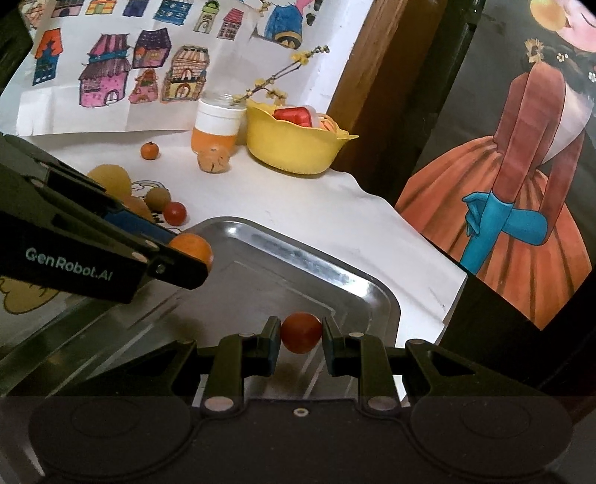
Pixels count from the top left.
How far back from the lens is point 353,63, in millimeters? 486 millimeters.
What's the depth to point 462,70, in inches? 19.9 inches.
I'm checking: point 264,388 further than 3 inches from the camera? Yes.
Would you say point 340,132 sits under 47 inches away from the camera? Yes.
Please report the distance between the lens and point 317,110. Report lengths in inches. 22.8 inches.
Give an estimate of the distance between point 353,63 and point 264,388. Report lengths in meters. 0.610 meters.
